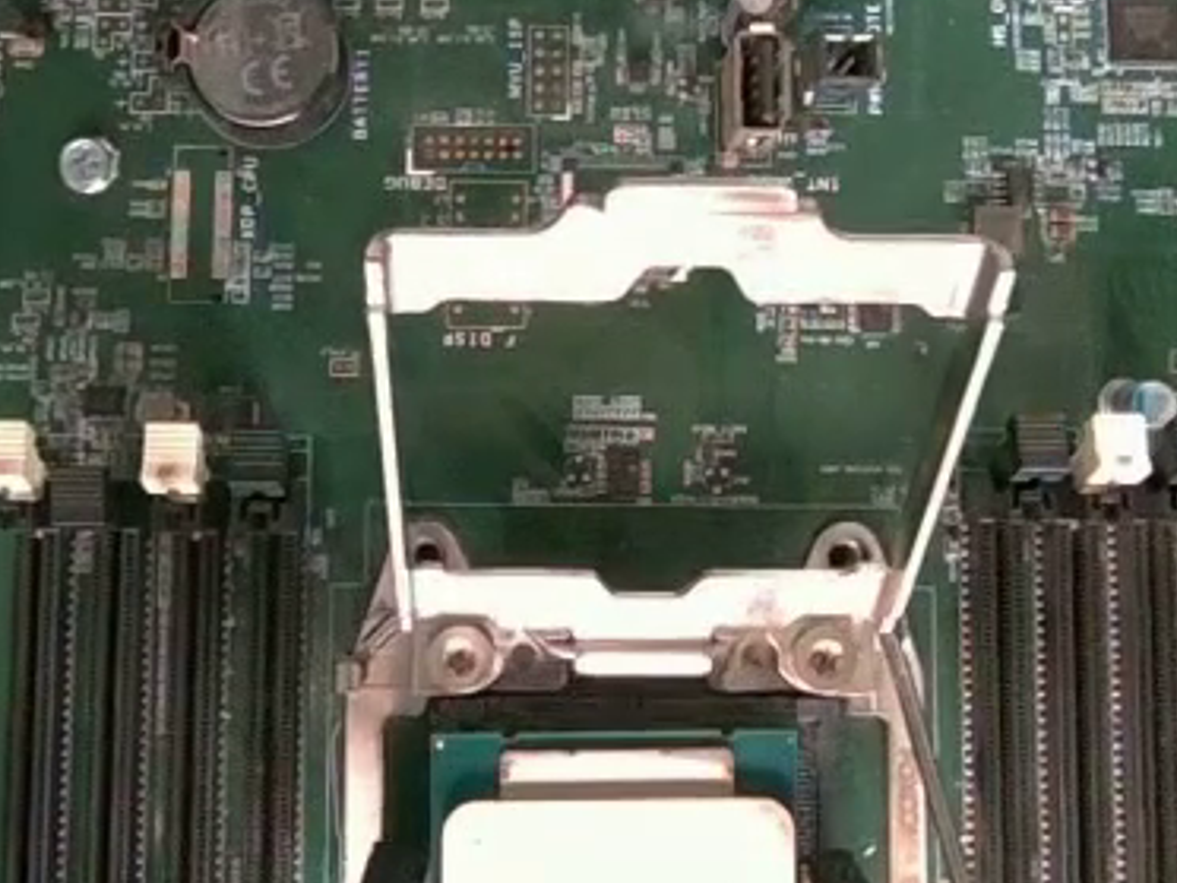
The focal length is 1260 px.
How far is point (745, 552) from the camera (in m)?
0.167
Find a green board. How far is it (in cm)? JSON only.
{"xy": [577, 4], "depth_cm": 17.4}
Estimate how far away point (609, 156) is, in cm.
17.2
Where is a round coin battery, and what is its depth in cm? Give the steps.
Location: (267, 58)
Endpoints: (204, 106), (334, 17)
Size in the image = √((334 - 204)² + (106 - 17)²) = 158 px
Real size ≈ 2.1 cm
Distance from the camera = focal length · real size / size in the image = 1260 · 2.1 / 158 = 16.7 cm
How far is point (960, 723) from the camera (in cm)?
16.4
